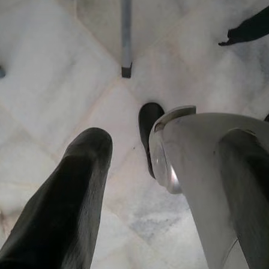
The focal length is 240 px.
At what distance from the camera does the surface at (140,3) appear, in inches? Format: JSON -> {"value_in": 22.7}
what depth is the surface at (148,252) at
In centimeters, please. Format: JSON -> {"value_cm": 66.2}
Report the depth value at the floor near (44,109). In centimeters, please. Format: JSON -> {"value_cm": 61.2}
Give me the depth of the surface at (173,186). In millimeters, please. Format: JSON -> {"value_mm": 308}
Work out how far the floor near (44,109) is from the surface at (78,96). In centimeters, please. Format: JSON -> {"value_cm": 9.2}
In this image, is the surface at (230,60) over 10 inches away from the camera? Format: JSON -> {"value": true}
